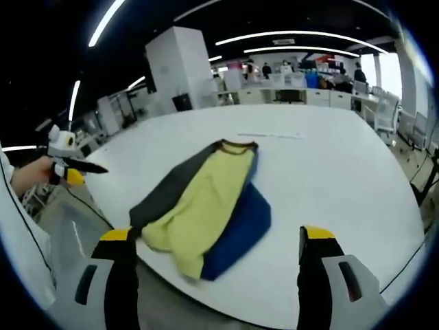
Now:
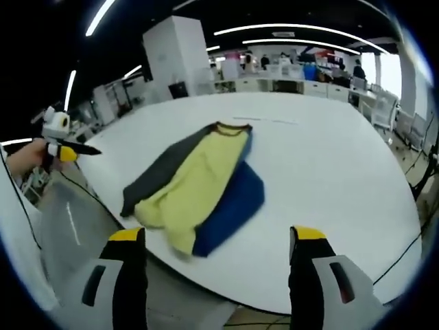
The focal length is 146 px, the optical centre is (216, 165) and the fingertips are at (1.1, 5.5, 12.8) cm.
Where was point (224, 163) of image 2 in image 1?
[230, 185]
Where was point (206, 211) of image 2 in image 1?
[214, 237]
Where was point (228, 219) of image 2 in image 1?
[235, 245]
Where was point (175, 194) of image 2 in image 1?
[181, 218]
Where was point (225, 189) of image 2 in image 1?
[232, 213]
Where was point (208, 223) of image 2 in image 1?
[216, 249]
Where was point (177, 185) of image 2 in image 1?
[183, 208]
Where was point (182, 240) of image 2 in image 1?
[190, 266]
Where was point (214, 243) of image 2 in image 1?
[222, 267]
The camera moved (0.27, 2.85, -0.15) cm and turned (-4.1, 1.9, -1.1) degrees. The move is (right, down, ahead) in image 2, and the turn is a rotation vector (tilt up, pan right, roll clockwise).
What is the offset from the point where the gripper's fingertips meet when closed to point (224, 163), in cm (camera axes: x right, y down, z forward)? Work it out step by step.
Same point in image 1: (230, 185)
Lens distortion: small
With the camera's turn undone = (230, 185) rotated by (4.1, -1.9, 1.1) degrees = (225, 175)
Shift in y = 175 - 163 = 12 px
Pixels from centre = 175 - 165 = 10 px
Depth = (focal length * move down - pixels from centre * move ahead) / shift = (146 * 2.85 - 10 * (-0.15)) / 12 = (416.1 - (-1.5)) / 12 = 417.6 / 12 = 34.8 cm
Right of the camera = (x - centre x) * depth / focal length = (224 - 216) * 34.8 / 146 = 1.9 cm
Down from the camera = (y - centre y) * depth / focal length = (163 - 165) * 34.8 / 146 = -0.5 cm
Offset = (right, down, depth) - fingertips = (1.9, -0.5, 34.8) - (1.1, 5.5, 12.8) = (0.8, -6.0, 22.0) cm
Between the fingers? no
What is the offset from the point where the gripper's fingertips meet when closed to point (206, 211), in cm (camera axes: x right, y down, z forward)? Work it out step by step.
Same point in image 1: (214, 237)
Lens distortion: too large to triangulate
Depth: about 24.3 cm
Right of the camera: about -1.7 cm
Down from the camera: about 7.9 cm
Offset = (right, down, depth) - fingertips = (-1.7, 7.9, 24.3) - (1.1, 5.5, 12.8) = (-2.8, 2.4, 11.5) cm
Between the fingers? no
